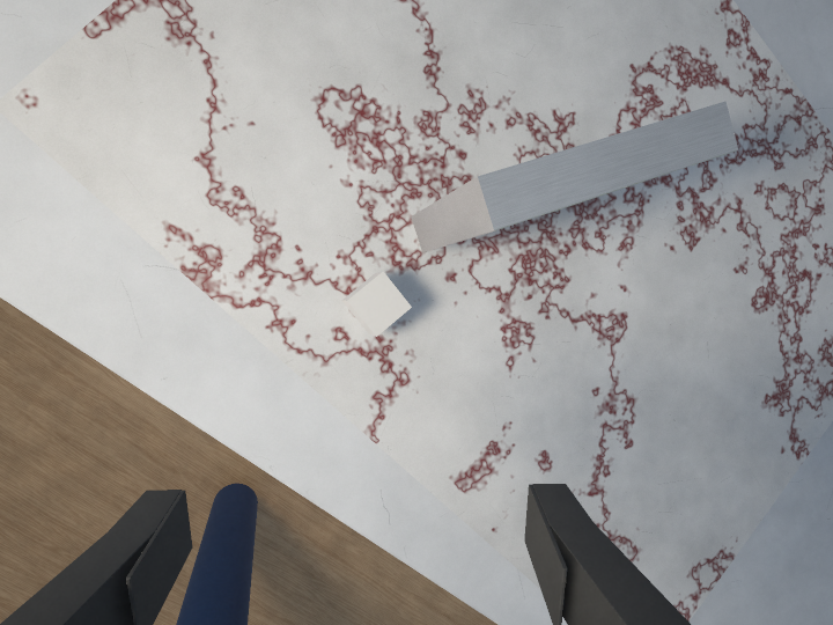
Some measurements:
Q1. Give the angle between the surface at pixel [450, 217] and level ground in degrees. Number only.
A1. 90

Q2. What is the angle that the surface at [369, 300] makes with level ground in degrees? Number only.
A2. 0

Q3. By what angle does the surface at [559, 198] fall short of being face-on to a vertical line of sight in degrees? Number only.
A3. 0

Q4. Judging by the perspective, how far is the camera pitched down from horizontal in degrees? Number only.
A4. 75

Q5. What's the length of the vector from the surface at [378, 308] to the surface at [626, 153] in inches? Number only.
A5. 6

